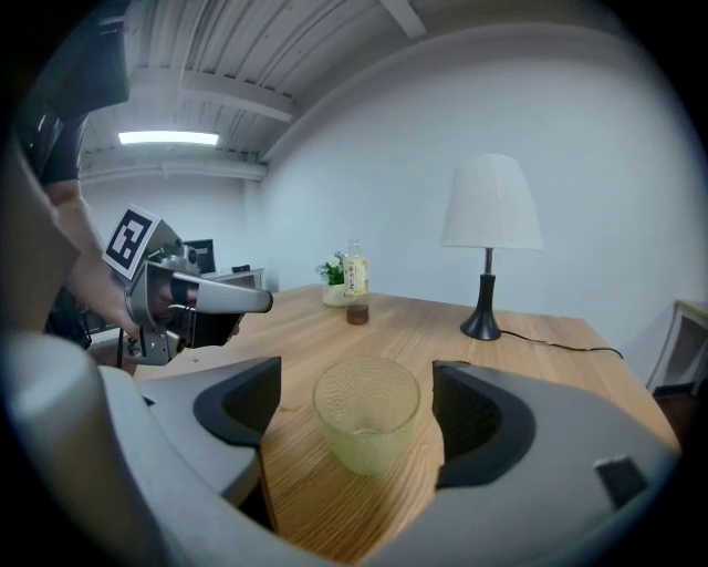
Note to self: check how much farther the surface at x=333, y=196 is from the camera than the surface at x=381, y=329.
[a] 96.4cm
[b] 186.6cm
[a]
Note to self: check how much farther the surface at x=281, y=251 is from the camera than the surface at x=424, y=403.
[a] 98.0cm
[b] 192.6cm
[b]
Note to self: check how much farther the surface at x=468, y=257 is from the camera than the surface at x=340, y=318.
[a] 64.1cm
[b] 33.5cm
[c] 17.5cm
[b]
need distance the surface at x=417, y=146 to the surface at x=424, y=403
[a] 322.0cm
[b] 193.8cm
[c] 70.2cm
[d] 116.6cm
[d]
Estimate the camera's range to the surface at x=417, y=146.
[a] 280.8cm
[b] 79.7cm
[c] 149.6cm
[b]
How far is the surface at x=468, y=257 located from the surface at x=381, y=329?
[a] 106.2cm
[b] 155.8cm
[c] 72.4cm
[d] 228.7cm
[c]
